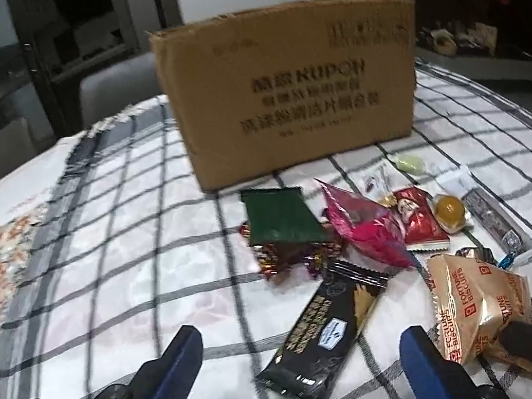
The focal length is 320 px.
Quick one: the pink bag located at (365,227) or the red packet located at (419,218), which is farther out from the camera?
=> the red packet
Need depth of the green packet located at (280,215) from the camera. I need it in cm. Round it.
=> 21 cm
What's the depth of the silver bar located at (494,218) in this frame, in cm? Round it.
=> 20 cm
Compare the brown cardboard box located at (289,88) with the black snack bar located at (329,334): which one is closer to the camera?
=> the black snack bar
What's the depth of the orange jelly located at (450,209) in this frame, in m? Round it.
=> 0.22 m
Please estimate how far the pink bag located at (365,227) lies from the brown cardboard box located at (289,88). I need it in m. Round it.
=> 0.14 m
